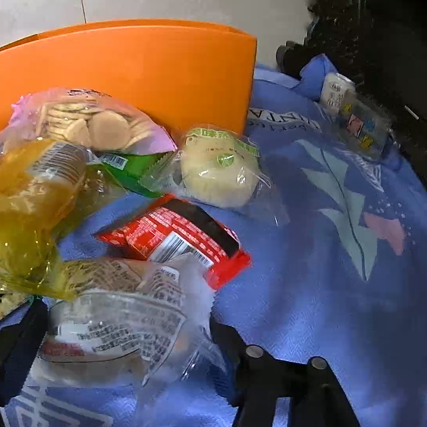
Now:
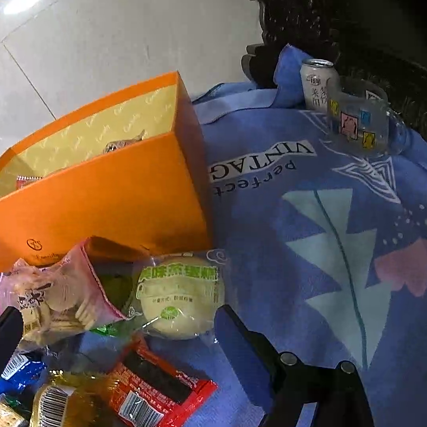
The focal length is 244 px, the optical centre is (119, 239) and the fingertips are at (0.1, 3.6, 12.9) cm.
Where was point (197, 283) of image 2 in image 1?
[244, 151]
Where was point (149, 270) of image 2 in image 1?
[198, 130]
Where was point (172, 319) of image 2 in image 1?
[225, 167]
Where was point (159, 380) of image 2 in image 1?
[208, 226]
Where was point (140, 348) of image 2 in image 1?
[178, 198]
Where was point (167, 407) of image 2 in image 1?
[218, 255]
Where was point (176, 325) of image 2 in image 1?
[227, 176]
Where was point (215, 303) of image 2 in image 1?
[259, 171]
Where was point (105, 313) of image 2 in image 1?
[158, 136]
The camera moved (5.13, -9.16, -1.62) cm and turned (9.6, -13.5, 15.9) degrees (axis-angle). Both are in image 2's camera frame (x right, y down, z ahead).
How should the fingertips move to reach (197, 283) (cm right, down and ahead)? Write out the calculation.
In image 1: (244, 151)
Lens distortion: too large to triangulate
Estimated depth ~ 14.8 cm
Right of the camera ~ 5.0 cm
Down from the camera ~ 2.8 cm
Offset = (right, down, depth) - fingertips = (5.0, 2.8, 14.8) - (0.1, 3.6, 12.9) = (4.9, -0.8, 1.9) cm
Between the fingers? no
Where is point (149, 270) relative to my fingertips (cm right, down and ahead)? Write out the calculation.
In image 1: (198, 130)
Lens distortion: too large to triangulate
Estimated depth ~ 16.9 cm
Right of the camera = (x - centre x) * depth / focal length = (149 - 119) * 16.9 / 244 = 2.1 cm
Down from the camera = (y - centre y) * depth / focal length = (270 - 239) * 16.9 / 244 = 2.1 cm
Offset = (right, down, depth) - fingertips = (2.1, 2.1, 16.9) - (0.1, 3.6, 12.9) = (2.0, -1.5, 4.0) cm
Between the fingers? no
